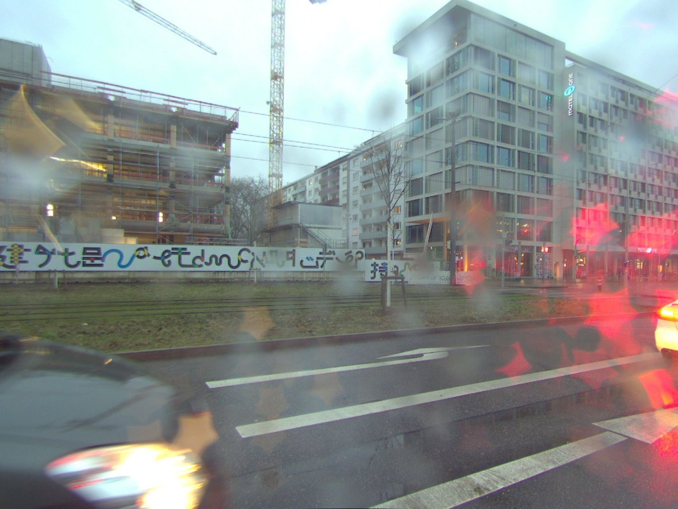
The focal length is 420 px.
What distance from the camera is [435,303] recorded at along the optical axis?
1373 centimetres

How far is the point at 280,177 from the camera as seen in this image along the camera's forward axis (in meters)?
66.7

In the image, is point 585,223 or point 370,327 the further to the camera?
point 585,223

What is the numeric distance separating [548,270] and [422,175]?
2381 centimetres

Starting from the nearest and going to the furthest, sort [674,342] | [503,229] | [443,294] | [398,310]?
[674,342], [398,310], [443,294], [503,229]

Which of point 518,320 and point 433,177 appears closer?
point 518,320

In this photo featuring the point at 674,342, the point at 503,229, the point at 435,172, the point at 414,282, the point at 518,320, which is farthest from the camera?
the point at 435,172

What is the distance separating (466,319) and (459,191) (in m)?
49.4

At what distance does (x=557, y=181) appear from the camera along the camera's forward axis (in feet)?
207

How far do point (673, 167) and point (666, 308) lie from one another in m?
93.2

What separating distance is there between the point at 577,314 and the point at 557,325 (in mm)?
2046

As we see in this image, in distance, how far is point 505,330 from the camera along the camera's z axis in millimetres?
8884

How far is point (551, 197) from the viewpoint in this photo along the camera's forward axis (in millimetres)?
62498

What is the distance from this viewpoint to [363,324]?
8554 millimetres

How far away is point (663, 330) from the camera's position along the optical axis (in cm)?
542

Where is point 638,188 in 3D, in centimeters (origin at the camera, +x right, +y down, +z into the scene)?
(5227, -1095, 7064)

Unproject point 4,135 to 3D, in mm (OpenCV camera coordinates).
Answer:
(-24270, -8278, 31452)

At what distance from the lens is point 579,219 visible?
62627 mm

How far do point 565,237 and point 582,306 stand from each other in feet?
186

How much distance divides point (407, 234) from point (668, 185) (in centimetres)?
5010

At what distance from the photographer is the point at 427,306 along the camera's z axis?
13.0m

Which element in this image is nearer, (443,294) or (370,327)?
(370,327)

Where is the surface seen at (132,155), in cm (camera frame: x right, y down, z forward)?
(-2164, -997, 4493)
